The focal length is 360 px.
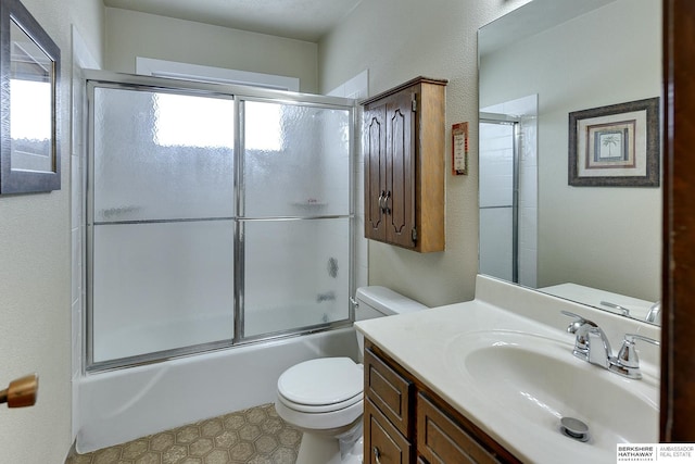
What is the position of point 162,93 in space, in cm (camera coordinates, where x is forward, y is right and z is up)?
(194, -99, 74)

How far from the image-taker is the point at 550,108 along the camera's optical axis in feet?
3.96

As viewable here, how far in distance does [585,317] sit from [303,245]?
166 cm

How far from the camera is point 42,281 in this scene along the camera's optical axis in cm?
129

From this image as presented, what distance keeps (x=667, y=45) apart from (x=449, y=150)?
140 centimetres

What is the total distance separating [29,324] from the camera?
1170 millimetres

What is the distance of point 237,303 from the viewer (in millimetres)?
2213

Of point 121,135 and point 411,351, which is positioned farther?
point 121,135

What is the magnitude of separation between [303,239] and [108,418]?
1.39 metres

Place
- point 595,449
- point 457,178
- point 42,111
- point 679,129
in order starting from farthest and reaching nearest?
point 457,178 > point 42,111 > point 595,449 > point 679,129

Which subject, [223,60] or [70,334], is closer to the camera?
[70,334]

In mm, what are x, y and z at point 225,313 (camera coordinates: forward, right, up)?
(2193, -736, -491)

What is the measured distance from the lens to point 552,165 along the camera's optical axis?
121 centimetres

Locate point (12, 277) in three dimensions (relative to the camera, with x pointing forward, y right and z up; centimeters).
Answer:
(105, -97, -13)

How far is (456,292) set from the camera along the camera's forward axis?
5.34ft

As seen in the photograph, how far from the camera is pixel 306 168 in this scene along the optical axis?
7.73ft

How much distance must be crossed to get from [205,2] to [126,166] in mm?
1264

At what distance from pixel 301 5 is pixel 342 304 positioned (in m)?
2.03

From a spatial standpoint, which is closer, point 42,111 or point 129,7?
point 42,111

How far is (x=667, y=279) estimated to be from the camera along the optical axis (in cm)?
26

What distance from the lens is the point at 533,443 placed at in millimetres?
660

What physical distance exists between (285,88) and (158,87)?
1.22m

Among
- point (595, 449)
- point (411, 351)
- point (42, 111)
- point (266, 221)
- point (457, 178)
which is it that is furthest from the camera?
point (266, 221)
